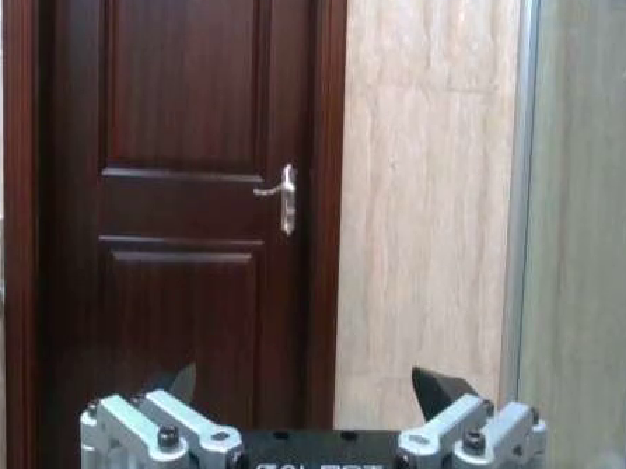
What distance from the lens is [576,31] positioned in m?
1.206

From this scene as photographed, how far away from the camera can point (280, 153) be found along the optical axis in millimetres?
1285

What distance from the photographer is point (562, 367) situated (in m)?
1.198

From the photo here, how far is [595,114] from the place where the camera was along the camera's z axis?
3.719 ft

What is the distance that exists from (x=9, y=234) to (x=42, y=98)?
0.861 ft

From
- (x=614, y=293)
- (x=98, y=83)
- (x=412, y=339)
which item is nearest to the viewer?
(x=614, y=293)

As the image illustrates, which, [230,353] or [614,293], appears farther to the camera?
[230,353]

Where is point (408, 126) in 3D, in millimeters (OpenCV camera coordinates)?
(258, -222, 1264)

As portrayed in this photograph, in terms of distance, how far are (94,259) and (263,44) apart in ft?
2.099

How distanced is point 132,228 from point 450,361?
3.031 ft

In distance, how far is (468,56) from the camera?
129.6cm

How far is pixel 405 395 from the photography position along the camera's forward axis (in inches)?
50.75

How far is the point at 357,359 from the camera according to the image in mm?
1260

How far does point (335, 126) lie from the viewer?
119.7 centimetres

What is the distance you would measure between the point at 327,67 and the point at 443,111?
343mm

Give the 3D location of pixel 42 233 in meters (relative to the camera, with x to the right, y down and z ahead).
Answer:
(-0.678, -0.003, 1.101)

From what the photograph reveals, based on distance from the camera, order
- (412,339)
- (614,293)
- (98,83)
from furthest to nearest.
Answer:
(412,339) > (98,83) > (614,293)

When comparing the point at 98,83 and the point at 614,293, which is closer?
the point at 614,293

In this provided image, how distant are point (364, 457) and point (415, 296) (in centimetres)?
117.5

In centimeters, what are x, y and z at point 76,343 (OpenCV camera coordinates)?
(-63.9, 22.1, 119.2)

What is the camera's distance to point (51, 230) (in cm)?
114.5

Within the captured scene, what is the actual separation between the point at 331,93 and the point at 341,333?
1.580 ft
